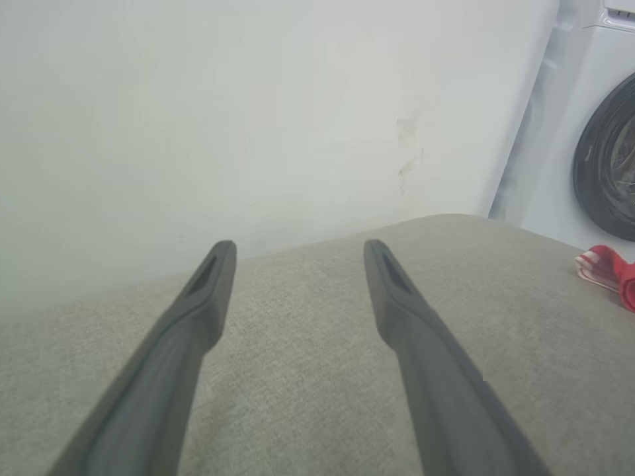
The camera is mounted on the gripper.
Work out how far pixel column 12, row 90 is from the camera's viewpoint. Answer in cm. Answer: 28.4cm.
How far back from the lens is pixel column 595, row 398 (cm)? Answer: 18.8cm.
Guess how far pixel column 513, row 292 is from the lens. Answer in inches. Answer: 11.5in.
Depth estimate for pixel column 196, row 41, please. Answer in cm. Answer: 36.4cm.
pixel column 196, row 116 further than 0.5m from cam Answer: No.
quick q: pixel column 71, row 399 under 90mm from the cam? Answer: No.
